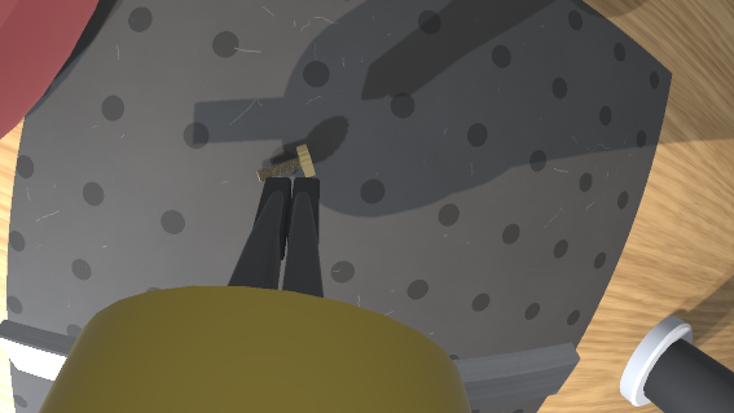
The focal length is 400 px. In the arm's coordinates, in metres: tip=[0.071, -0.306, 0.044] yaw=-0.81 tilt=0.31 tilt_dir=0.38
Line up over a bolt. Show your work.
Bolt: pixel (289, 166)
Spot straight below the gripper: (288, 173)
Offset right in the image ~ 0.000 m
Offset up in the image ~ 0.004 m
Image right, in the arm's axes = (cos(yaw), sin(yaw)) = (cos(-0.81), sin(-0.81)) = (0.689, -0.724)
Image up, in the arm's axes = (-sin(yaw), cos(yaw)) = (0.724, 0.689)
Move = offset right * image right + offset up * image up = 0.000 * (0.689, -0.724) + 0.004 * (0.724, 0.689) = (0.003, 0.003) m
Target = tip + move = (0.071, -0.306) + (0.003, 0.003) = (0.074, -0.303) m
Length of the move = sqrt(0.003**2 + 0.003**2) = 0.004 m
Lined up to begin with (within 0.02 m)? 0.004 < 0.02, so yes
